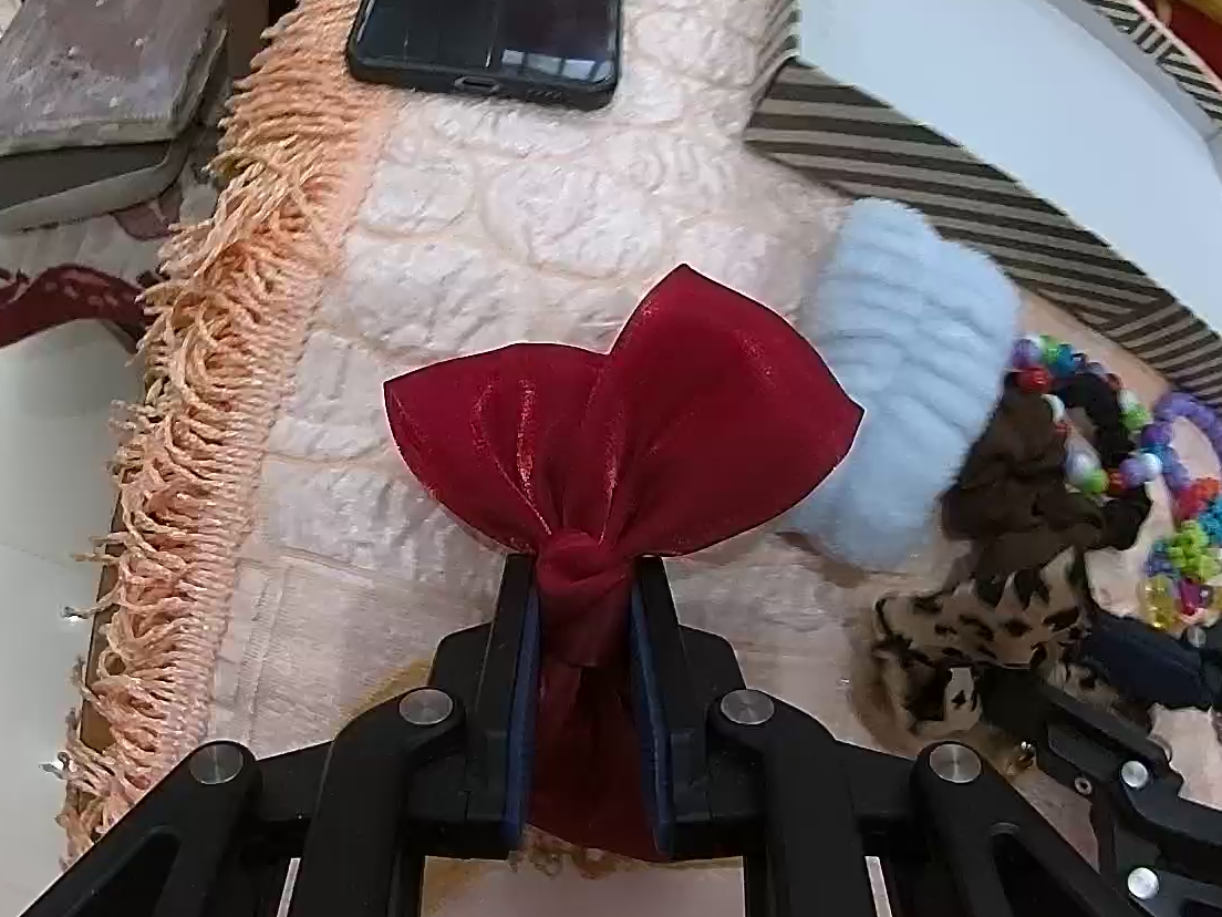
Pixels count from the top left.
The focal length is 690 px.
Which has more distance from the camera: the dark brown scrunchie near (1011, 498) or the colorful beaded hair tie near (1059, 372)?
The colorful beaded hair tie.

